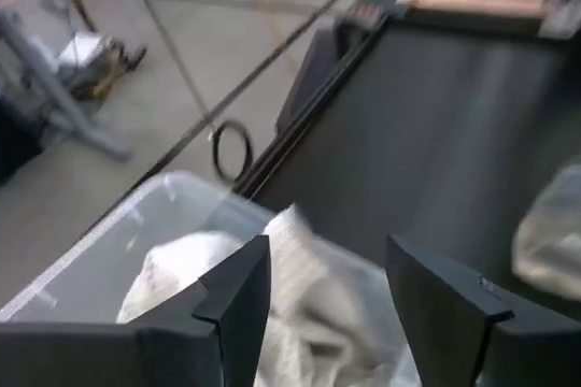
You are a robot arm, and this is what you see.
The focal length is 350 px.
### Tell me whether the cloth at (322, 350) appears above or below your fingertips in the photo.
Below.

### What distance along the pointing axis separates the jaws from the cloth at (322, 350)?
0.073 meters.

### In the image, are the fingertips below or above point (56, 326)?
Above.

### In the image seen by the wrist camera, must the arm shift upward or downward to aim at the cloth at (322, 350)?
Down.

